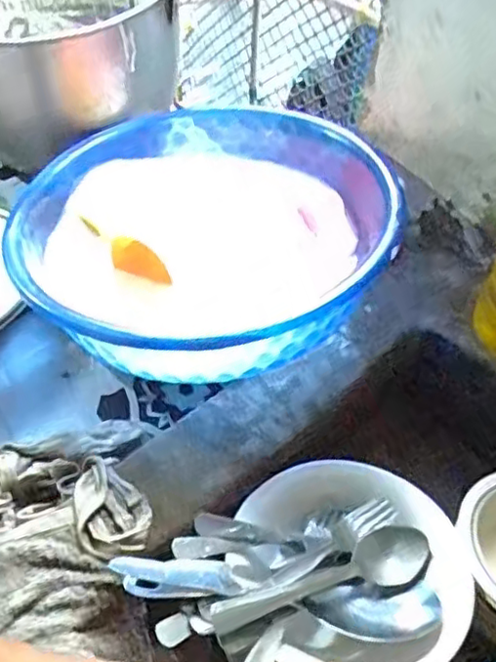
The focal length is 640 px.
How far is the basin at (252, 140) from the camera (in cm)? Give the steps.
Opposite edges: (2, 239), (401, 239)
Actual span across the line of sight ≈ 39.1 cm
Span in the image = 401 - 2 = 399 px
Depth = focal length × actual span / span in the image = 640 × 39.1 / 399 = 62.7 cm
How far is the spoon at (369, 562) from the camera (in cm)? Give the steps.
Opposite edges: (211, 606), (430, 553)
Actual span across the line of sight ≈ 16.1 cm
Span in the image = √((430 - 211)² + (606 - 553)²) = 225 px
Depth = focal length × actual span / span in the image = 640 × 16.1 / 225 = 45.8 cm
